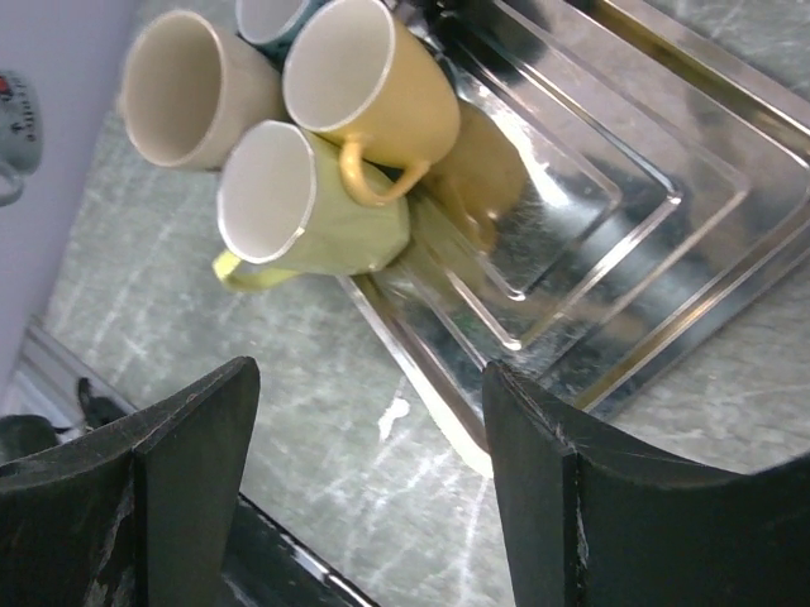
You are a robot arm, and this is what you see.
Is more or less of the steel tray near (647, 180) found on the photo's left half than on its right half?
less
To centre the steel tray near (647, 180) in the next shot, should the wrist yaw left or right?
right
